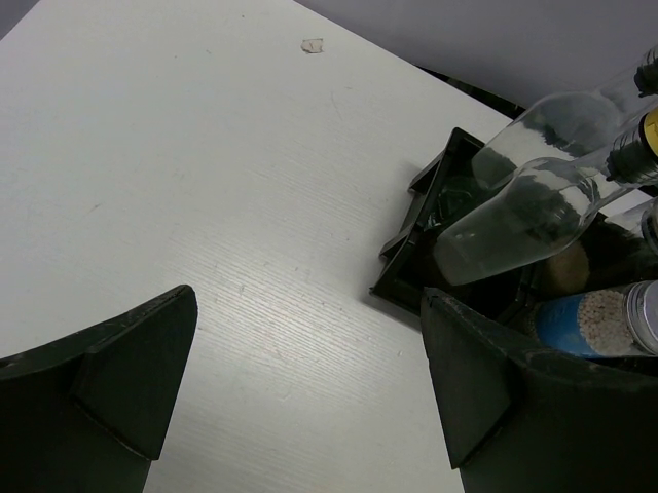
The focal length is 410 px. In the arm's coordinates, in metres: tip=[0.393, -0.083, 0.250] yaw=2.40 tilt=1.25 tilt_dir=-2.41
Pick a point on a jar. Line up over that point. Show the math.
Jar: at (611, 323)
Going straight down, the gripper lands at: (242, 354)
Offset right in the image ≈ 0.274 m
Offset up in the image ≈ 0.021 m
Image right, in the arm's axes = (cos(yaw), sin(yaw)) = (cos(2.40), sin(2.40)) = (-0.737, 0.675)
Image up, in the arm's axes = (-sin(yaw), cos(yaw)) = (-0.675, -0.737)
Move = offset right · image right + offset up · image up = 0.274 · (-0.737, 0.675) + 0.021 · (-0.675, -0.737) = (-0.216, 0.169) m
Target = tip + move = (0.393, -0.083) + (-0.216, 0.169) = (0.177, 0.086) m
Length of the move = √((-0.216)² + 0.169²) = 0.274 m
Lined up before the move (within 0.02 m)? 0.274 ≥ 0.02, so no
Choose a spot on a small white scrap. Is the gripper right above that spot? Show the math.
Small white scrap: at (312, 46)
Going straight down, the gripper lands at: (242, 354)
Offset right in the image ≈ 0.055 m
Offset up in the image ≈ 0.362 m
Image right, in the arm's axes = (cos(yaw), sin(yaw)) = (cos(2.40), sin(2.40)) = (-0.737, 0.675)
Image up, in the arm's axes = (-sin(yaw), cos(yaw)) = (-0.675, -0.737)
Move = offset right · image right + offset up · image up = 0.055 · (-0.737, 0.675) + 0.362 · (-0.675, -0.737) = (-0.285, -0.230) m
Target = tip + move = (0.393, -0.083) + (-0.285, -0.230) = (0.108, -0.313) m
Length of the move = √((-0.285)² + (-0.230)²) = 0.366 m
Lined up (within 0.02 m)? 0.366 ≥ 0.02, so no
